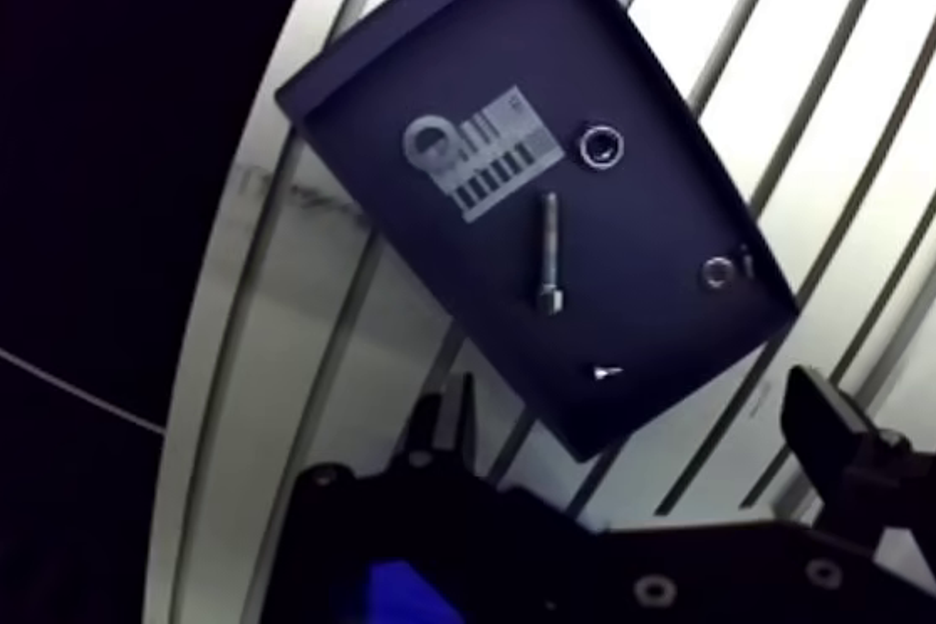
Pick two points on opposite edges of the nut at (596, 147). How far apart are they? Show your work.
Real size ≈ 1.9 cm
Opposite edges: (577, 147), (623, 147)
Apparent size = 623 − 577 = 46 px
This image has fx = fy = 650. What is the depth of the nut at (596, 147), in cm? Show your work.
Depth = focal length × real size / apparent size = 650 × 1.9 / 46 = 26.8 cm
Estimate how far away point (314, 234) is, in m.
0.273
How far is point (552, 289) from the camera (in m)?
0.272
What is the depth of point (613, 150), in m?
0.255
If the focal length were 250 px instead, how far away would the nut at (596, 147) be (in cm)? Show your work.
Depth = focal length × real size / apparent size = 250 × 1.9 / 46 = 10.3 cm
